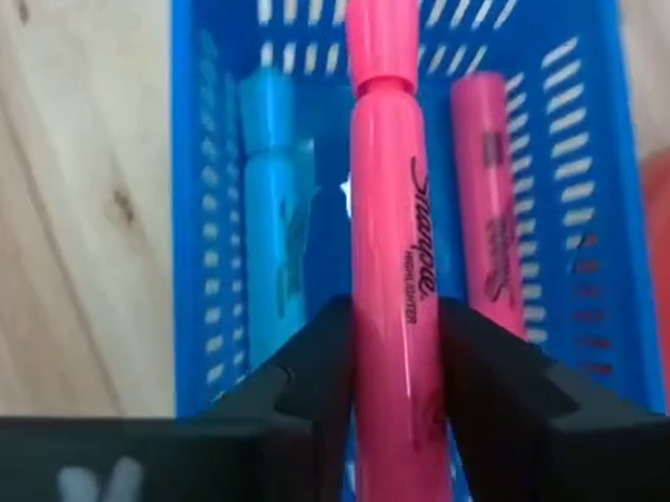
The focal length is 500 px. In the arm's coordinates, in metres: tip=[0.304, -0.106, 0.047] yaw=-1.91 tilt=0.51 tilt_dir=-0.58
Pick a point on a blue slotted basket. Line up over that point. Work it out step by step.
Blue slotted basket: pixel (210, 179)
Spot straight below the gripper: (394, 313)
Error right in the image ≈ -0.043 m
Error up in the image ≈ 0.032 m
Image right, in the arm's axes = (cos(yaw), sin(yaw)) = (cos(-1.91), sin(-1.91)) = (-0.333, -0.943)
Image up, in the arm's axes = (-sin(yaw), cos(yaw)) = (0.943, -0.333)
Move = error right × image right + error up × image up = -0.043 × (-0.333, -0.943) + 0.032 × (0.943, -0.333) = (0.044, 0.030) m
New position = tip + move = (0.304, -0.106) + (0.044, 0.030) = (0.348, -0.076) m
Length of the move = √(0.044² + 0.030²) = 0.053 m
Lined up before the move (within 0.02 m)? 0.053 ≥ 0.02, so no
